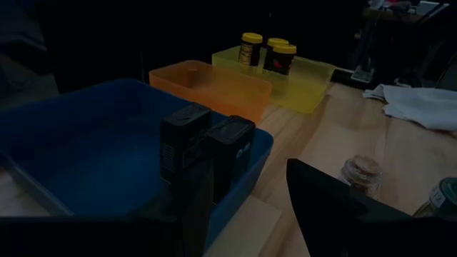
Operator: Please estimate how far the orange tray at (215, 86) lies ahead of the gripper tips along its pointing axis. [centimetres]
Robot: 39.2 cm
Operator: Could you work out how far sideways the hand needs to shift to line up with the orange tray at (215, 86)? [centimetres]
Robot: Left: 4.3 cm
